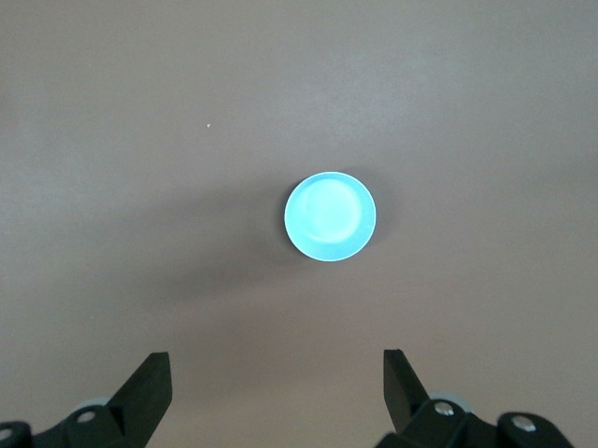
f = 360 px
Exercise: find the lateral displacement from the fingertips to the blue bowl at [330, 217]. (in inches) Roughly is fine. 2 right
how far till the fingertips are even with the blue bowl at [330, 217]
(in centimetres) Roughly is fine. 36
